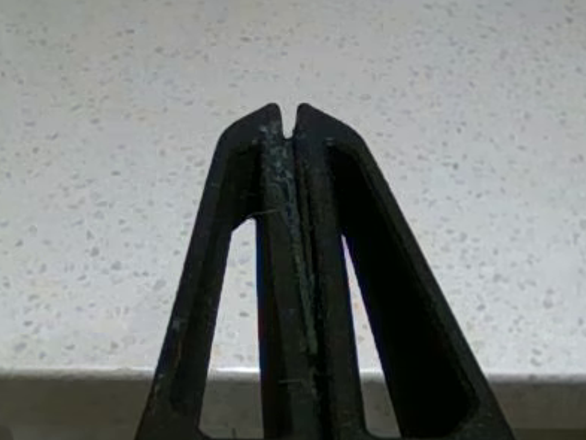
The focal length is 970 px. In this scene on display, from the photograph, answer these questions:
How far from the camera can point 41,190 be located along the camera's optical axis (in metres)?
0.400

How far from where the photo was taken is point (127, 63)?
458 millimetres

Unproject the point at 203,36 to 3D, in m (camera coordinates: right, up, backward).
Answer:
(-0.045, 0.091, -0.476)

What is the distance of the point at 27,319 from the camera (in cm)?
35.9

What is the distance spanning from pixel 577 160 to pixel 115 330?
0.220 m

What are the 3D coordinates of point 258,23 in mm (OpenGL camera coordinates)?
(-18, 99, -488)

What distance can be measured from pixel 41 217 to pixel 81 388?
0.261 ft

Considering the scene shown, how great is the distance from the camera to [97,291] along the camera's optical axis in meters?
0.370

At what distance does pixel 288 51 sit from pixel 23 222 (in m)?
0.160

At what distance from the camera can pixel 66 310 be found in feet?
1.190

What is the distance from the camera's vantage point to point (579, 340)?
1.238 feet

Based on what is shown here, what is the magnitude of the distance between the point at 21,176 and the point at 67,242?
0.042 meters

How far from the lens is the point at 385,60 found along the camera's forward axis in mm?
477

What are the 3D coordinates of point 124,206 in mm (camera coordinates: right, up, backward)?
(-70, 6, -400)

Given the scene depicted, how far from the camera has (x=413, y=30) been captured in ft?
1.624

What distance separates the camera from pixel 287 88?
17.95 inches
